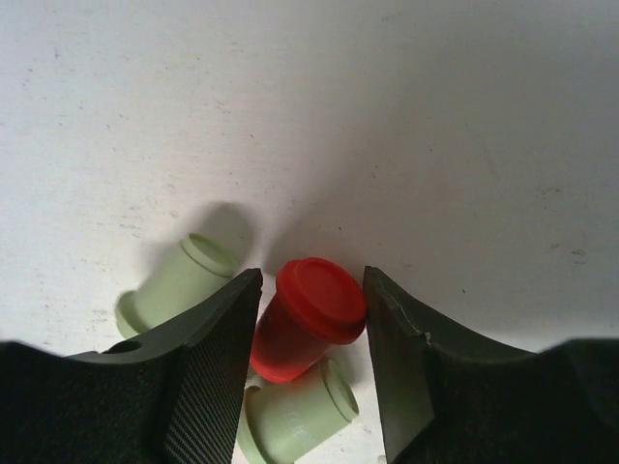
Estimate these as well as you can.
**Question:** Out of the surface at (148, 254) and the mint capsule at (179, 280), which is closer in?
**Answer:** the mint capsule at (179, 280)

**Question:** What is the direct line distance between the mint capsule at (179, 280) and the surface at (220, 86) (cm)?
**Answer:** 7.5 centimeters

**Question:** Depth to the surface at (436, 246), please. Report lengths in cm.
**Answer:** 14.5 centimeters

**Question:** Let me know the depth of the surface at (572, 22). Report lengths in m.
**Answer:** 0.122 meters

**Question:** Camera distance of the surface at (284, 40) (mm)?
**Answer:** 137 millimeters

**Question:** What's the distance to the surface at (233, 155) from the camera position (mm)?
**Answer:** 149 millimeters

